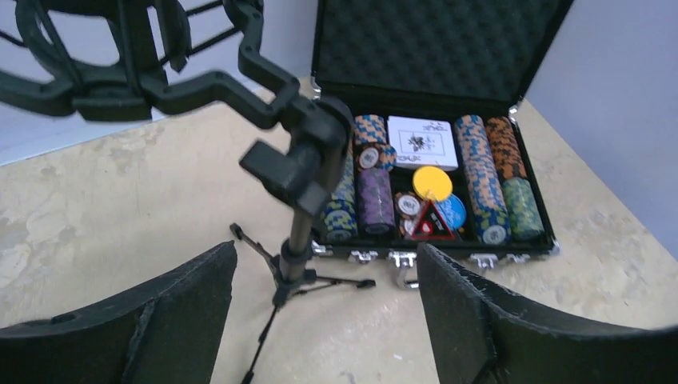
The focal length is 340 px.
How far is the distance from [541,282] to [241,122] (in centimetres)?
43.0

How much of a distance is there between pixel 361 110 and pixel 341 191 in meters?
0.14

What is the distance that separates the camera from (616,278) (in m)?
0.45

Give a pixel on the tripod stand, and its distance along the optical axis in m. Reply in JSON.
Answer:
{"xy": [298, 232], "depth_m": 0.188}

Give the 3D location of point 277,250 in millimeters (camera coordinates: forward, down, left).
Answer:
(380, 62, 74)

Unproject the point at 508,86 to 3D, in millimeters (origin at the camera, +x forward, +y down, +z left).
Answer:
(477, -152, -230)

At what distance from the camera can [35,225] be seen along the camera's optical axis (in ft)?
1.13

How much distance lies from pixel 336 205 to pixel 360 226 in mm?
36

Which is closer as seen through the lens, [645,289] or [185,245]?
[185,245]

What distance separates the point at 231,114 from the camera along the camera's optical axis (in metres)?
0.45

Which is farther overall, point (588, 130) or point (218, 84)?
point (588, 130)

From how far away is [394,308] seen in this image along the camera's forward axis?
375 millimetres

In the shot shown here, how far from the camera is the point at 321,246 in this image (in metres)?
0.35

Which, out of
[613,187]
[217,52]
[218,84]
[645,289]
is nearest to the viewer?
[218,84]

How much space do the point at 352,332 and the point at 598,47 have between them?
511mm

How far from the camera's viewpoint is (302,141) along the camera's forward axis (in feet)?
0.35

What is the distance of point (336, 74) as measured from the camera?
0.44 m

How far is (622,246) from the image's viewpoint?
0.47 m

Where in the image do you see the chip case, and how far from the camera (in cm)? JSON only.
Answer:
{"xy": [432, 48], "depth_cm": 43.4}
